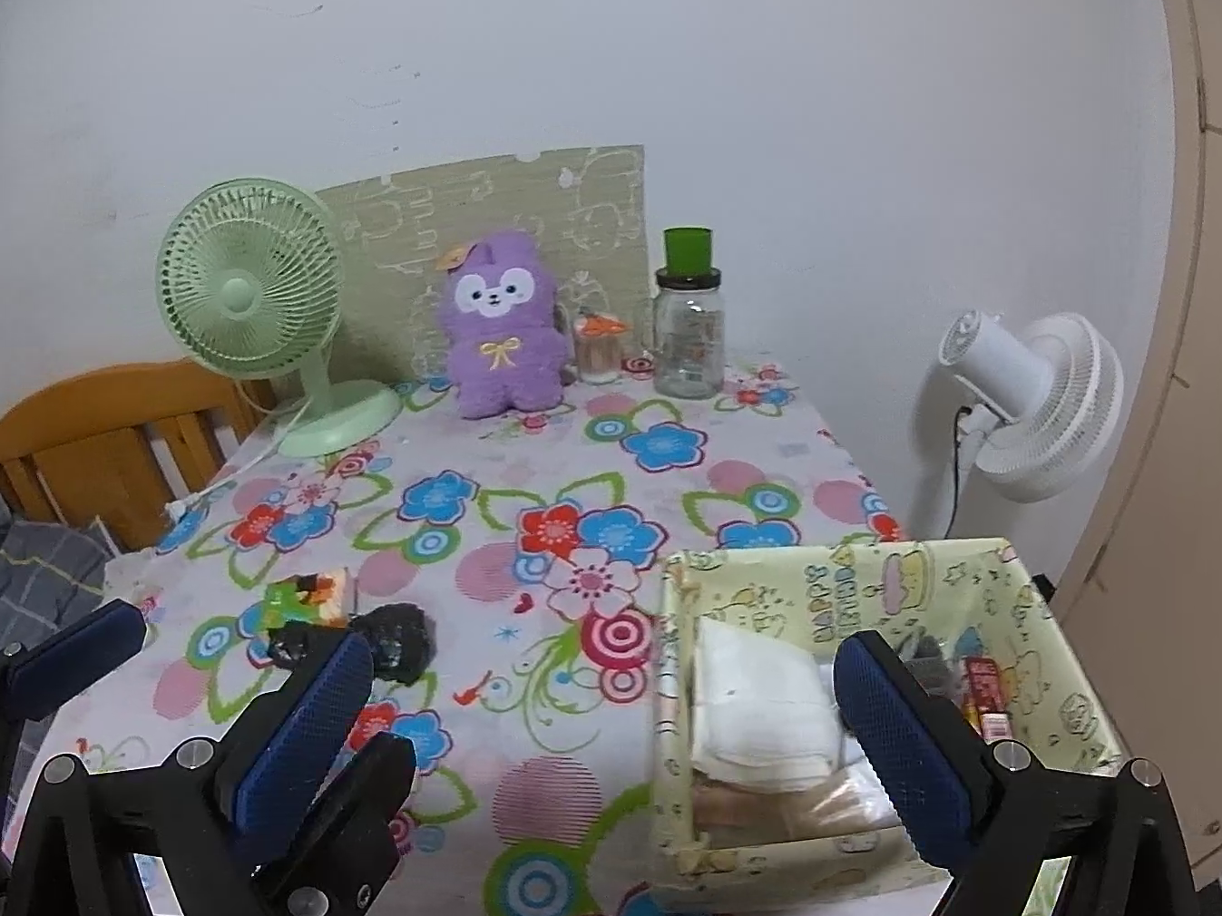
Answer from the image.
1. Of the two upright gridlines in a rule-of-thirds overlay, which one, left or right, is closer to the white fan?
right
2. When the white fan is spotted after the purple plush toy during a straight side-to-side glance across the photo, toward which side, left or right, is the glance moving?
right
